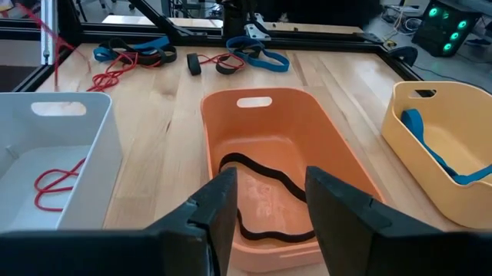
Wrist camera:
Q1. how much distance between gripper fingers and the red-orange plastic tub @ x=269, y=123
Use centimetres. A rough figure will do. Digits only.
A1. 25

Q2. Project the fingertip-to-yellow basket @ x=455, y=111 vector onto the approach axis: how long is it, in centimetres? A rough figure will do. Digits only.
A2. 28

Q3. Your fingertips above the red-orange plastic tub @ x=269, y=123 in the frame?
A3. no

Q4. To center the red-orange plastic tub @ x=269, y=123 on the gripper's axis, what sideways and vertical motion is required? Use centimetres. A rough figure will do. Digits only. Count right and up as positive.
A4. 2, -5

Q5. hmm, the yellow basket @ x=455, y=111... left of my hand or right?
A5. right

